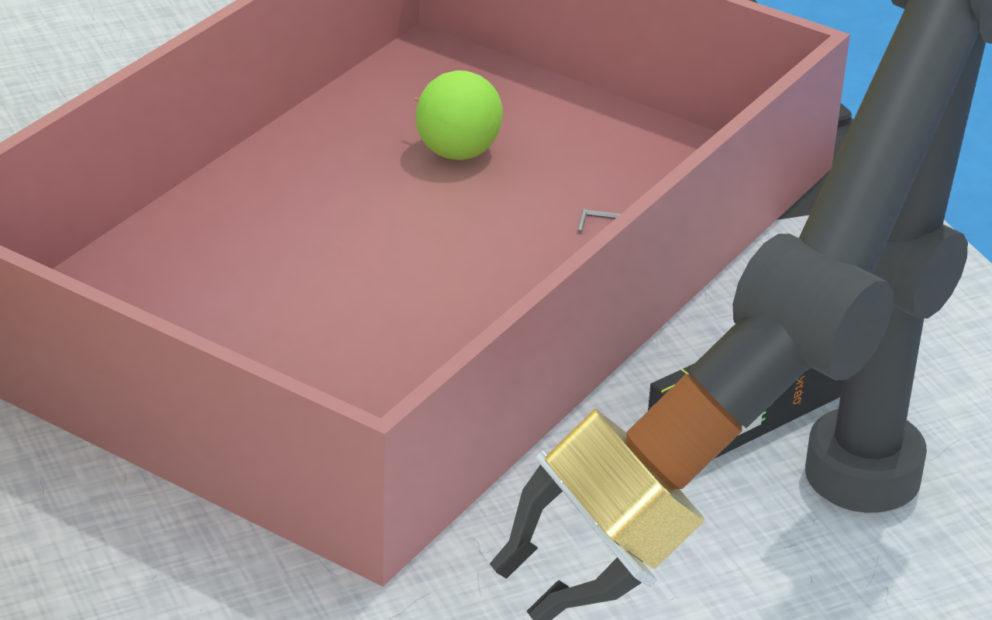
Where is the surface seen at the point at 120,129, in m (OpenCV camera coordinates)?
(-0.272, -0.131, 1.745)

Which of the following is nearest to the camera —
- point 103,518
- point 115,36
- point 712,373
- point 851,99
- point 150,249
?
point 712,373

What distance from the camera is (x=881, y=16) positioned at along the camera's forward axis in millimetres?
3514

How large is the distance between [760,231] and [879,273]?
0.357m

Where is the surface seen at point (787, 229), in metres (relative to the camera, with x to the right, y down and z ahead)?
(0.220, -0.061, 1.818)

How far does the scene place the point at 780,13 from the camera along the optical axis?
6.047 feet

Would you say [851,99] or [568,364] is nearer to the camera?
[568,364]

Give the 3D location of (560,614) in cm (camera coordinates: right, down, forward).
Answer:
(3.9, 18.5, 146.4)

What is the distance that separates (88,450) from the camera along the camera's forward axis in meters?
1.575

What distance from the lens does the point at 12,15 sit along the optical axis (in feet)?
6.698

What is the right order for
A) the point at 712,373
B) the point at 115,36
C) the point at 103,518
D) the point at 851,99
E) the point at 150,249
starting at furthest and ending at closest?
the point at 851,99 > the point at 115,36 > the point at 150,249 > the point at 103,518 > the point at 712,373

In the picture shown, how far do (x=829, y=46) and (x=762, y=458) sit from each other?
371mm

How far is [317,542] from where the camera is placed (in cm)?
149.4

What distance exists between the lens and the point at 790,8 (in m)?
3.525

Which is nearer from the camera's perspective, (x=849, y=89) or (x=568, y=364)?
(x=568, y=364)

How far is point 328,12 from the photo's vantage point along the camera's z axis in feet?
6.311

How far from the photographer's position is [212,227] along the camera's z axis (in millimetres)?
1786

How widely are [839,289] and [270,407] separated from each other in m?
0.388

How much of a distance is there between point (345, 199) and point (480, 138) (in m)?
0.114

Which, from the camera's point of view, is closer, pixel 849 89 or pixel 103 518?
pixel 103 518

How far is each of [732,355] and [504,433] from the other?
32.1 cm

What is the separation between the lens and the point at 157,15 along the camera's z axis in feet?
6.731

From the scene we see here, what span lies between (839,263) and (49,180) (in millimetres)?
666
